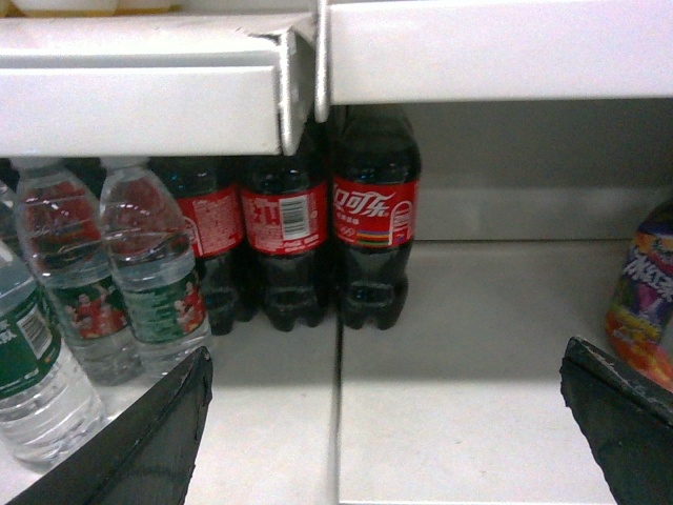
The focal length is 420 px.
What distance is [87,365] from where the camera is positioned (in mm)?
362

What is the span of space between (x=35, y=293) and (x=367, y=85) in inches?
9.89

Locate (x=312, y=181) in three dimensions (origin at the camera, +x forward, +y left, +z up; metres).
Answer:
(0.357, 0.026, 0.068)

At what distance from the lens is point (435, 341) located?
419mm

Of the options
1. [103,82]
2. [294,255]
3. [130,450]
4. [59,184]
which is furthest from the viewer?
[294,255]

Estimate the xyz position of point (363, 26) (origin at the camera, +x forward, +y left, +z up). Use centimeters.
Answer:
(13.6, -0.7, 7.7)

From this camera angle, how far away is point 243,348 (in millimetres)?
422

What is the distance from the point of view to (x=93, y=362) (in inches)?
14.20

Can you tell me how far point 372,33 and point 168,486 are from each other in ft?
0.453

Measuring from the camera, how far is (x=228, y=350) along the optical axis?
0.420 metres

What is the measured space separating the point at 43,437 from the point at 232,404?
0.446 ft

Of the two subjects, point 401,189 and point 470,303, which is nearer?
point 401,189

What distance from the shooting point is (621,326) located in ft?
1.244

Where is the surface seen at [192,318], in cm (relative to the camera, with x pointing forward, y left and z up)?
(34.8, 12.5, -4.7)

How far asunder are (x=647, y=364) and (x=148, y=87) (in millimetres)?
416

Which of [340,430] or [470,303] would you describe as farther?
[470,303]

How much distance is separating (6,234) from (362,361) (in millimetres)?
305

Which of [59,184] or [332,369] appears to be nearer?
[59,184]

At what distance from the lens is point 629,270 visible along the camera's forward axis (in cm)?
37.0

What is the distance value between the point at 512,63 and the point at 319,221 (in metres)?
0.255

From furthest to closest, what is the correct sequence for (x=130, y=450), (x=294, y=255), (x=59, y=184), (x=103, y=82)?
(x=294, y=255)
(x=59, y=184)
(x=103, y=82)
(x=130, y=450)

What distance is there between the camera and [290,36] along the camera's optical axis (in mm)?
133

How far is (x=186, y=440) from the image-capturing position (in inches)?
3.37
